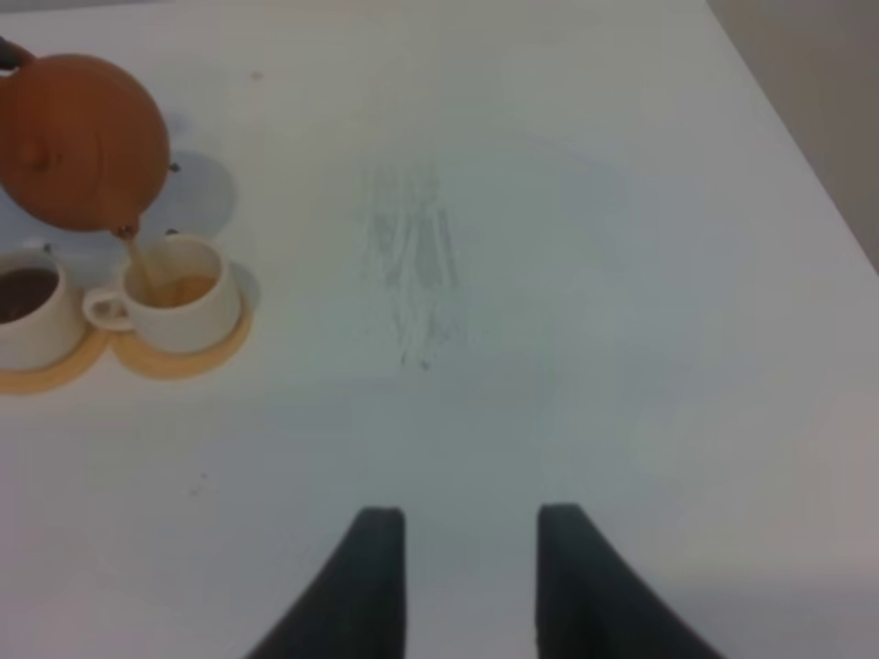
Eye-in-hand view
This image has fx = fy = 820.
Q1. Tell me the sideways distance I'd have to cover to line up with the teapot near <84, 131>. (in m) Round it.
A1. Left by 0.15 metres

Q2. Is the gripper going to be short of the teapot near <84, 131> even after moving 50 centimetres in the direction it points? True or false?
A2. False

